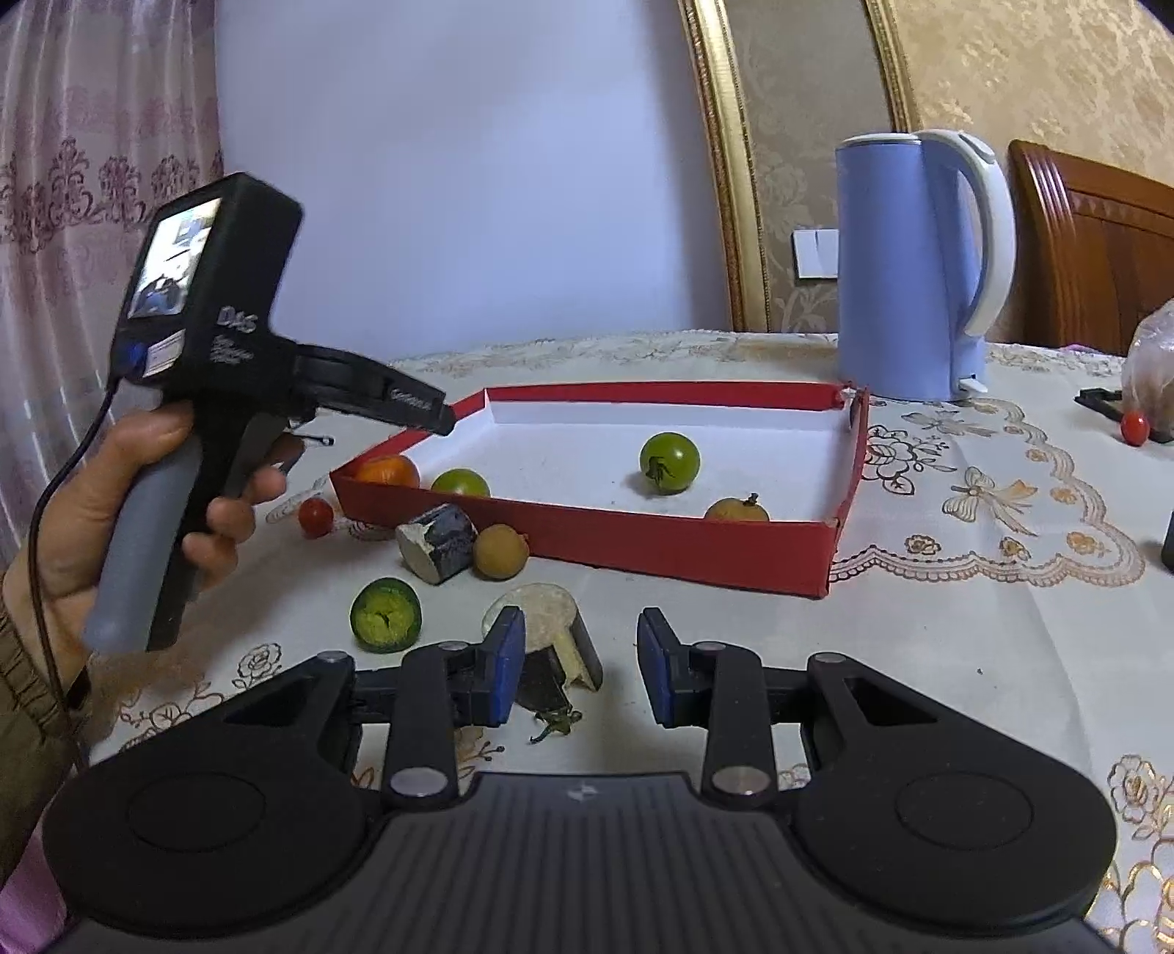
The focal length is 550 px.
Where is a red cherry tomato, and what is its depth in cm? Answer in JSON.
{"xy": [315, 515], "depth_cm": 34.3}
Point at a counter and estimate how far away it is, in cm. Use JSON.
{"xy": [916, 623], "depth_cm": 18.4}
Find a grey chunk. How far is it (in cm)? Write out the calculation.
Position in the image: (437, 541)
Edges: (422, 514), (455, 575)
Size in the image = sqrt((455 - 422)**2 + (575 - 514)**2) = 69 px
Actual size ~ 3.5 cm
Depth = focal length * actual size / size in the image = 550 * 3.5 / 69 = 27.9 cm
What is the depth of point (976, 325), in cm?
34.3
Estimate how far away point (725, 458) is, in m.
0.351
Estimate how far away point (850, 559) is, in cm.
23.2
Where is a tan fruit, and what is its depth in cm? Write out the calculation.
Position in the image: (500, 551)
Edges: (472, 552), (529, 552)
Size in the image = 529 - 472 = 57 px
Actual size ~ 2.8 cm
Depth = focal length * actual size / size in the image = 550 * 2.8 / 57 = 27.0 cm
